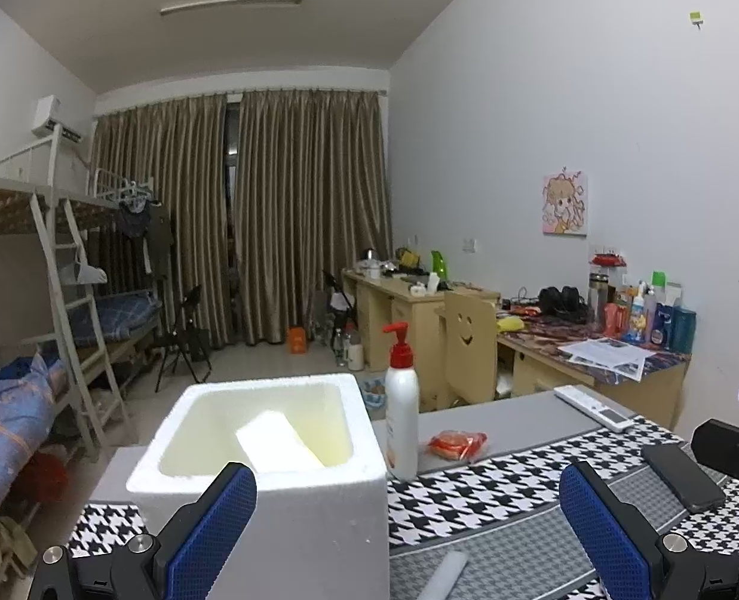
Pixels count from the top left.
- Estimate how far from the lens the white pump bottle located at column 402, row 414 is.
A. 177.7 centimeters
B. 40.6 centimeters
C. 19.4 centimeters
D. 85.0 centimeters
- B.
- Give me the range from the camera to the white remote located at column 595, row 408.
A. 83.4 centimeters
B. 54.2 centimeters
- B.
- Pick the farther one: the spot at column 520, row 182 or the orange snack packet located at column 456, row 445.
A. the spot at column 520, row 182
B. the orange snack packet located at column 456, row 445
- A.
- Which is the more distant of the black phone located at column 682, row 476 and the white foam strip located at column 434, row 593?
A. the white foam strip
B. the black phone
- B.
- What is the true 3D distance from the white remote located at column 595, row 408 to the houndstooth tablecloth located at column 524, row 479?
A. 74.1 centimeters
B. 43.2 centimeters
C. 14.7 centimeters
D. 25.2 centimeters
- D.
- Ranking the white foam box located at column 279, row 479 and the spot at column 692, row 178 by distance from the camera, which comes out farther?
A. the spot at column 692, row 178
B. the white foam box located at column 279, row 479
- A.
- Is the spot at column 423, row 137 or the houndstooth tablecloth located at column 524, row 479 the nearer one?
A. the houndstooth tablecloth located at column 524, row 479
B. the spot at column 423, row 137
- A.
